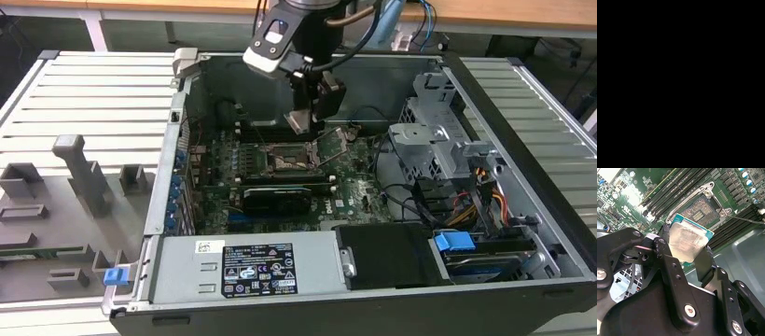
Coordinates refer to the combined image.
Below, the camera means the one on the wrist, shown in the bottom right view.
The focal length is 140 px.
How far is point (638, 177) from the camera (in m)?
0.21
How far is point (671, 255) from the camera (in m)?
0.10
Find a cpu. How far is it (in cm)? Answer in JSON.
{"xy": [687, 240], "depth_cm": 14.5}
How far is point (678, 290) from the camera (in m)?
0.07
